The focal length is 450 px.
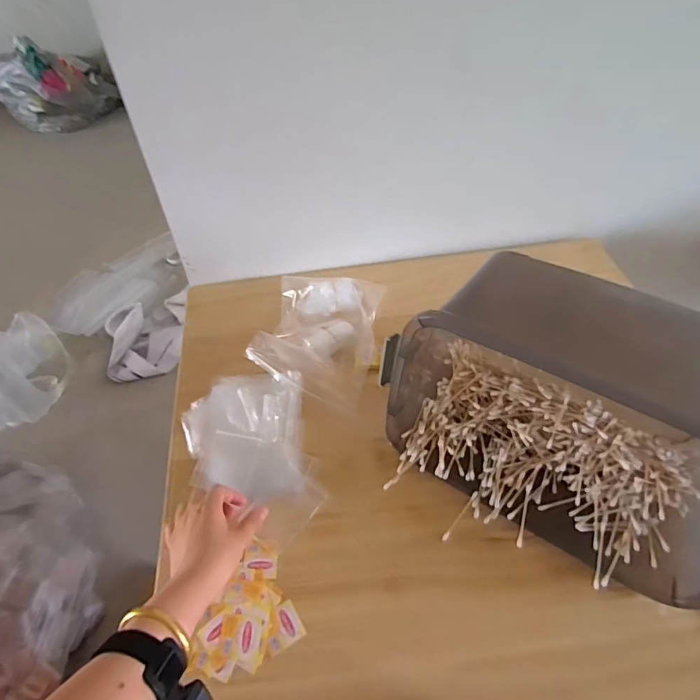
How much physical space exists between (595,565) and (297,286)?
574 millimetres

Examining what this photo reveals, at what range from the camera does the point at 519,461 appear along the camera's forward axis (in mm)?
597

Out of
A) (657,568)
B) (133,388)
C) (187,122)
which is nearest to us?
(657,568)

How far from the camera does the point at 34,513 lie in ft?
3.182

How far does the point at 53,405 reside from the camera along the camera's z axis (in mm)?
1233

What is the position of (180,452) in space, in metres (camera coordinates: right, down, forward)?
(-0.238, 0.142, 0.616)

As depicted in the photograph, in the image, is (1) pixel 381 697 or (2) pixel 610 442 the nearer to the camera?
(1) pixel 381 697

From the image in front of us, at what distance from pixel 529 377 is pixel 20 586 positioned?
100.3cm

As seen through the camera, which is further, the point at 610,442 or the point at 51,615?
the point at 51,615

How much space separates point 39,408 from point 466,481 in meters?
1.204

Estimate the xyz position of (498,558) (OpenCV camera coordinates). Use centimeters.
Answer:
(16.6, 23.8, 53.8)

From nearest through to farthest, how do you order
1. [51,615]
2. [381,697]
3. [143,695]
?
1. [143,695]
2. [381,697]
3. [51,615]

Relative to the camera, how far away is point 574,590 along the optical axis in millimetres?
525

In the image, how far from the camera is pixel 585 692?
19.20 inches

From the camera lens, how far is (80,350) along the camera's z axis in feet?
4.698

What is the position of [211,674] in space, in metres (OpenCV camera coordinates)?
(-0.147, 0.338, 0.472)

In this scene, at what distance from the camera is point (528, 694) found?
486mm

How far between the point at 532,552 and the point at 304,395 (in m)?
0.344

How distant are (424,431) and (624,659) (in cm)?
30.5

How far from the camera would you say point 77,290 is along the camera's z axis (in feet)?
5.338

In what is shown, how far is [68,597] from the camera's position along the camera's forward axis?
90.5 cm

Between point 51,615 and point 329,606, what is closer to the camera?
point 329,606

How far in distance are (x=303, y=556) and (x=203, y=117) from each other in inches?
25.99
